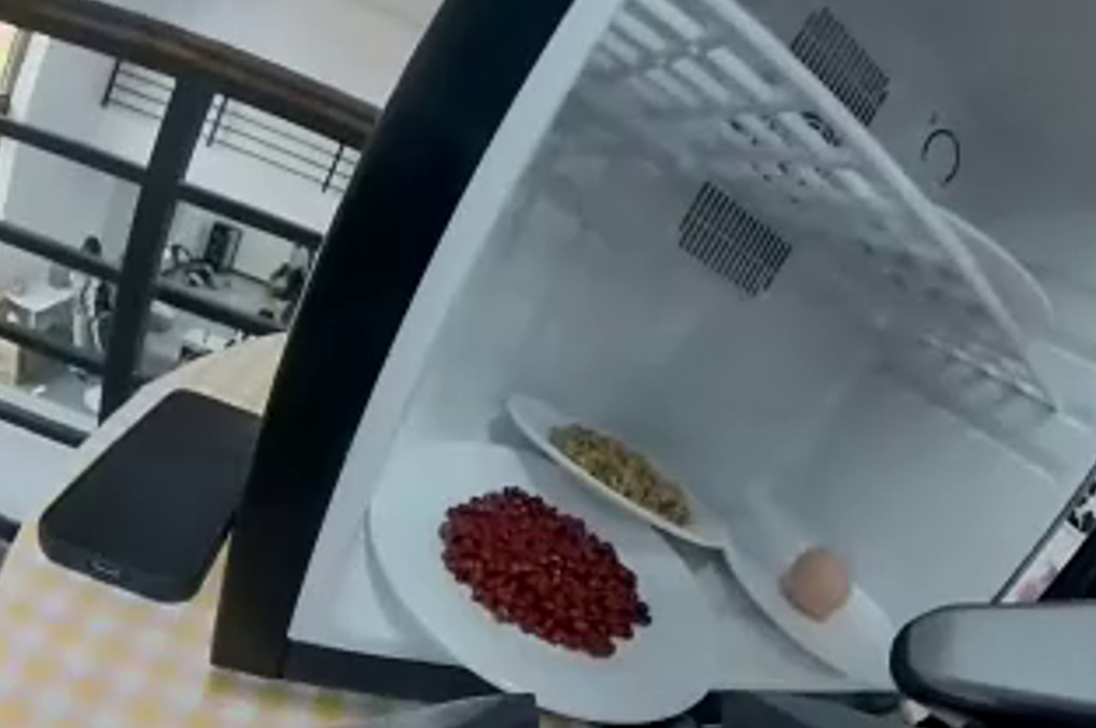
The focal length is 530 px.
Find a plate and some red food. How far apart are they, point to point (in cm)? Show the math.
Plate: pixel (449, 481), depth ≈ 21.8 cm
Red food: pixel (519, 554), depth ≈ 19.8 cm
Difference across the image ≈ 4.3 cm
Depth difference = 21.8 − 19.8 = 2.0 cm
Straight-line distance = √(difference across the image² + depth difference²) = √(4.3² + 2.0²) = 4.7 cm
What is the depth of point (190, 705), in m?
0.145
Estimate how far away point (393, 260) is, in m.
0.099
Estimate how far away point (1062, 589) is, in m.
0.273
